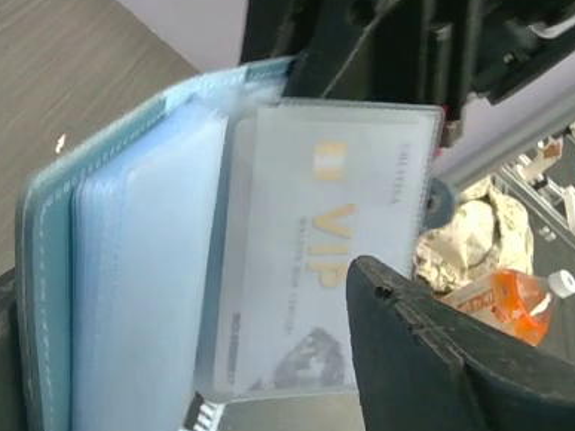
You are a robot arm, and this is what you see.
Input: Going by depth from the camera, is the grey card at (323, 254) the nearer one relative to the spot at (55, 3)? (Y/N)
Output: Y
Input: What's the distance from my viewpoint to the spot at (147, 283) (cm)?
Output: 12.5
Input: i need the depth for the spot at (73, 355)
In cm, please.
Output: 10.9
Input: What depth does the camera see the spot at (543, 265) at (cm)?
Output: 129.4
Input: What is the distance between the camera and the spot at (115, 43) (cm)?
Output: 80.2
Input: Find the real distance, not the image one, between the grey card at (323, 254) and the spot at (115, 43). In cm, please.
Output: 70.0
